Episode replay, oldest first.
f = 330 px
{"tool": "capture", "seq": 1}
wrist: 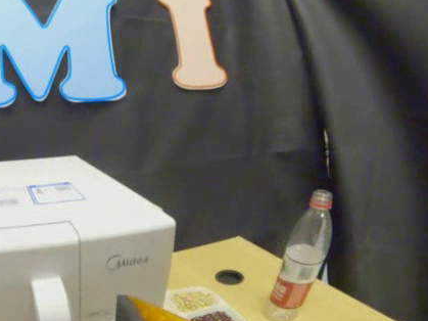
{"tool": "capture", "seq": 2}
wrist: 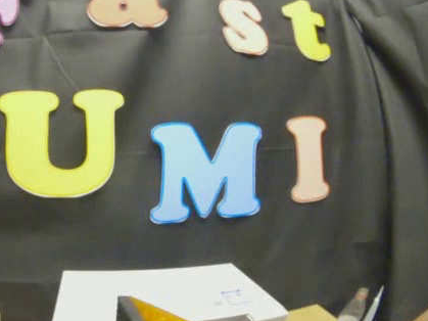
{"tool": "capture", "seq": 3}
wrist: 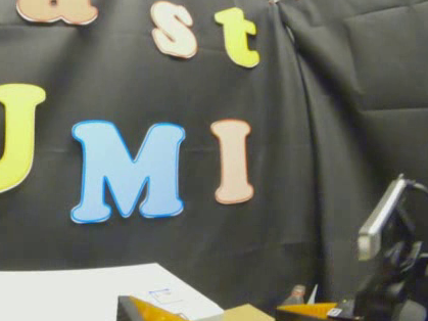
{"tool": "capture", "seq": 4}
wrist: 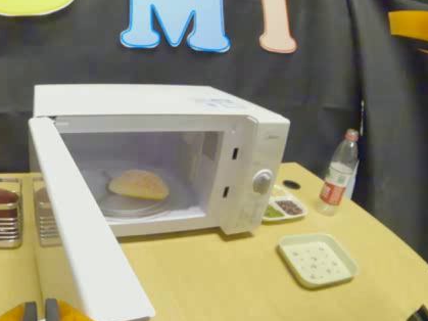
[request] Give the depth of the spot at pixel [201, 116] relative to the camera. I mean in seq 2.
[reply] Seen from the camera, the spot at pixel [201, 116] lies at a depth of 99.0 centimetres.
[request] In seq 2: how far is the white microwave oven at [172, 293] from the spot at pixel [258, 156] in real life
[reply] distance from the spot at pixel [258, 156] to the white microwave oven at [172, 293] is roughly 57.7 centimetres
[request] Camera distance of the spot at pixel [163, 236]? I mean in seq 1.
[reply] The camera's distance to the spot at pixel [163, 236] comes out to 23.6 centimetres.
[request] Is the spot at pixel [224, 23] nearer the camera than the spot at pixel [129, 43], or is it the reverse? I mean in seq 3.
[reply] Weighing the spot at pixel [224, 23] against the spot at pixel [129, 43] for camera distance, the nearer is the spot at pixel [129, 43].
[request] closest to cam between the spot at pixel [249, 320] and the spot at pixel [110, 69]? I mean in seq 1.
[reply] Between the spot at pixel [249, 320] and the spot at pixel [110, 69], the one that comes first in depth is the spot at pixel [249, 320].
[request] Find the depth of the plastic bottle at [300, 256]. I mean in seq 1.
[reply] The estimated depth of the plastic bottle at [300, 256] from the camera is 44.8 centimetres.
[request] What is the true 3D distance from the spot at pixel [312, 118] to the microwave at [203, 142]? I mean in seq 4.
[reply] The segment joining the spot at pixel [312, 118] and the microwave at [203, 142] has a length of 78.2 centimetres.
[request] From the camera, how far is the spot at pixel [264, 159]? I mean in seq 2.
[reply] The photo places the spot at pixel [264, 159] at a depth of 107.1 centimetres.
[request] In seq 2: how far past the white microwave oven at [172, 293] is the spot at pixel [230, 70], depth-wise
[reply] Along the depth axis, the spot at pixel [230, 70] lies beyond the white microwave oven at [172, 293] by 43.4 centimetres.
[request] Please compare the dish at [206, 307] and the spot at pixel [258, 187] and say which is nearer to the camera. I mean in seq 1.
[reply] For the dish at [206, 307] versus the spot at pixel [258, 187], closer to the camera is the dish at [206, 307].
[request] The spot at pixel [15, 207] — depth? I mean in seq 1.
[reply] Along the camera's viewing axis, the spot at pixel [15, 207] is 21.8 centimetres out.
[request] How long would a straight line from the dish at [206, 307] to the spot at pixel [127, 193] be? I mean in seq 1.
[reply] The direct distance between the dish at [206, 307] and the spot at pixel [127, 193] works out to 32.2 centimetres.
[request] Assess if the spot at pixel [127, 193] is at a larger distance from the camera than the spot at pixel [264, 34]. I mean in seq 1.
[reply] nope
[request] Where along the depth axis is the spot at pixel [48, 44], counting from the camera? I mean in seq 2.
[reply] The spot at pixel [48, 44] has a depth from the camera of 81.2 centimetres.
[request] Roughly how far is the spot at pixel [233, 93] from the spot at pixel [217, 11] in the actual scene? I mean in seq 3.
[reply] The distance separating the spot at pixel [233, 93] and the spot at pixel [217, 11] is roughly 43.2 centimetres.
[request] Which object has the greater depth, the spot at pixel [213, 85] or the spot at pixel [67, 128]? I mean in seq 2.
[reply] When the spot at pixel [213, 85] and the spot at pixel [67, 128] are compared by camera distance, the farther is the spot at pixel [213, 85].
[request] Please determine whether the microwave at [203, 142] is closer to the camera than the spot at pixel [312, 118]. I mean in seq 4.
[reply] yep
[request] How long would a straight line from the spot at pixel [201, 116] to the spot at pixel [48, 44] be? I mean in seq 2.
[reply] distance from the spot at pixel [201, 116] to the spot at pixel [48, 44] is roughly 51.9 centimetres
